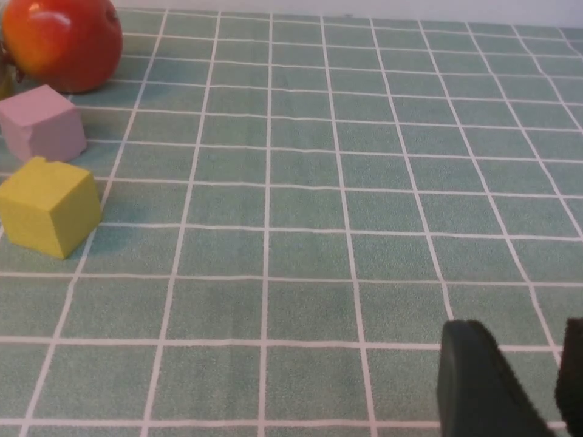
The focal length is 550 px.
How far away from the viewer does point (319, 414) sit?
0.775ft

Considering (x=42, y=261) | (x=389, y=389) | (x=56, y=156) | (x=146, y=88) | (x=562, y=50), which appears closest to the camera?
(x=389, y=389)

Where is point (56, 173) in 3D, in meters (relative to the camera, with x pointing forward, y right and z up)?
(0.290, -0.122, 0.023)

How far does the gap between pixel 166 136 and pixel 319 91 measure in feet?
0.42

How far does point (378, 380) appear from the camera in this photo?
0.25 meters

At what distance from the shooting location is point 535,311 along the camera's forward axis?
28.4cm

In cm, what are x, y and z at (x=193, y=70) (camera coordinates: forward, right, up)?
(44.7, -7.8, 11.9)

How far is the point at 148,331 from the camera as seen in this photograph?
26.3 cm

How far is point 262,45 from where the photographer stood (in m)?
0.49

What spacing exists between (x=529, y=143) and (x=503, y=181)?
5.5 cm

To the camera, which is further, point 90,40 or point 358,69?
point 358,69

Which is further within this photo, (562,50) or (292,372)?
(562,50)

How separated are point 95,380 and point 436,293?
0.17 m

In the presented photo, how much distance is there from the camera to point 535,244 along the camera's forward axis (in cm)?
32.1

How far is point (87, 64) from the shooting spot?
380 millimetres

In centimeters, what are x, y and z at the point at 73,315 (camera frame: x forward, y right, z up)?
(26.7, -10.5, -4.7)

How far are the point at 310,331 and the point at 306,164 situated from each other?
13.4cm

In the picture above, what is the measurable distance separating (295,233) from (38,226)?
134 mm

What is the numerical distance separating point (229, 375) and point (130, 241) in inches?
4.02

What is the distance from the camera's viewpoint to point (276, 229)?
12.55 inches

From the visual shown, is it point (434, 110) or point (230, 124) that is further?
point (434, 110)

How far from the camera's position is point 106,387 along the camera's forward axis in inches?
9.48

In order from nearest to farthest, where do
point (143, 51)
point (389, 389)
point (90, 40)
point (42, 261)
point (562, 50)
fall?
point (389, 389) → point (42, 261) → point (90, 40) → point (143, 51) → point (562, 50)
